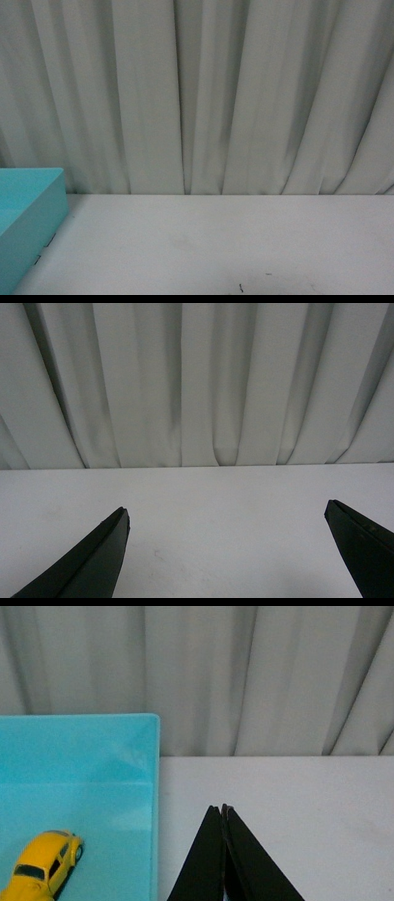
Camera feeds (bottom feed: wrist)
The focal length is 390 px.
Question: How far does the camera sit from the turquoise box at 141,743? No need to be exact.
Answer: Seen from the camera, the turquoise box at 141,743 lies at a depth of 48 cm.

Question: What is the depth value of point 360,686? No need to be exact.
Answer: The depth of point 360,686 is 53 cm.

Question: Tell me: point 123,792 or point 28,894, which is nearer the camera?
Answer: Of point 123,792 and point 28,894, the one in front from the camera's view is point 28,894.

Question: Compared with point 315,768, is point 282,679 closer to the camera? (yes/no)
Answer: yes

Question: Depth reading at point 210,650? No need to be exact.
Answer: Point 210,650 appears at a camera distance of 46 cm.

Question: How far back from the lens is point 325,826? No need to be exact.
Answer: The z-distance from the camera to point 325,826 is 47 cm.

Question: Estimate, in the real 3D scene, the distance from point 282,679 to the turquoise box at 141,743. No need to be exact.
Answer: Point 282,679 and the turquoise box at 141,743 sit about 20 cm from each other.

